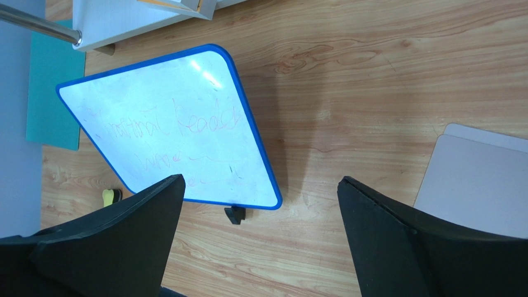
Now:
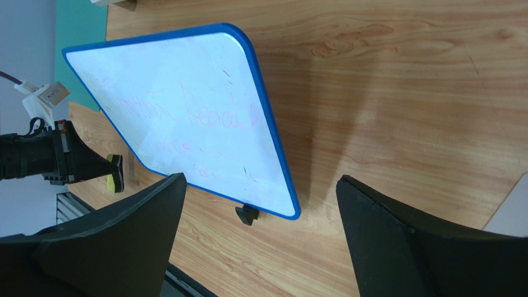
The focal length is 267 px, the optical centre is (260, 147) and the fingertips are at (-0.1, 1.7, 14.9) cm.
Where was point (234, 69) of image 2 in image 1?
[218, 78]
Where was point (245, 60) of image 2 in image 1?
[227, 68]
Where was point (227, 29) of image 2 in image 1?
[212, 47]
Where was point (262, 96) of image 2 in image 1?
[242, 97]
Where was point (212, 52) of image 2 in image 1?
[200, 67]
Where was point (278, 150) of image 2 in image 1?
[258, 142]
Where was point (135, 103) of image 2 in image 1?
[127, 125]
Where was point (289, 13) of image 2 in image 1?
[253, 43]
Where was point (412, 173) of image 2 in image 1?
[365, 152]
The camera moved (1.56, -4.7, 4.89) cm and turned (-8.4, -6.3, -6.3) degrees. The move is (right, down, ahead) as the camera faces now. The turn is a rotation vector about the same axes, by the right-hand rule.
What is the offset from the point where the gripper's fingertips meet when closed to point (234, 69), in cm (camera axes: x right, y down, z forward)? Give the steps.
In image 1: (218, 78)
Lens distortion: small
With the camera's turn undone = (218, 78) rotated by (8.4, 6.3, 6.3) degrees = (257, 32)
Shift in y = 32 − 69 = -37 px
Pixels from centre = 32 − 147 = -115 px
Depth = (focal length × move down − pixels from centre × move ahead) ÷ shift = (267 × (-4.7) − (-115) × 4.89) ÷ (-37) = (-1254.9 − (-562.35)) ÷ (-37) = -692.55 ÷ (-37) = 18.7 cm
Right of the camera = (x − centre x) × depth ÷ focal length = (234 − 260) × 18.7 ÷ 267 = -1.8 cm
Down from the camera = (y − centre y) × depth ÷ focal length = (69 − 147) × 18.7 ÷ 267 = -5.5 cm
From the fingertips = (right, down, depth) − fingertips = (-1.8, -5.5, 18.7) − (-0.1, 1.7, 14.9) = (-1.7, -7.2, 3.8) cm
Between the fingers? no
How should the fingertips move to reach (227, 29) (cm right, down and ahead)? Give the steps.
In image 1: (212, 47)
Lens distortion: small
With the camera's turn undone = (212, 47) rotated by (8.4, 6.3, 6.3) degrees = (254, -2)
Shift in y = -2 − 29 = -31 px
Pixels from centre = -2 − 147 = -149 px
Depth = (focal length × move down − pixels from centre × move ahead) ÷ shift = (267 × (-4.7) − (-149) × 4.89) ÷ (-31) = (-1254.9 − (-728.61)) ÷ (-31) = -526.29 ÷ (-31) = 17.0 cm
Right of the camera = (x − centre x) × depth ÷ focal length = (227 − 260) × 17.0 ÷ 267 = -2.1 cm
Down from the camera = (y − centre y) × depth ÷ focal length = (29 − 147) × 17.0 ÷ 267 = -7.5 cm
From the fingertips = (right, down, depth) − fingertips = (-2.1, -7.5, 17.0) − (-0.1, 1.7, 14.9) = (-2.0, -9.2, 2.1) cm
Between the fingers? no
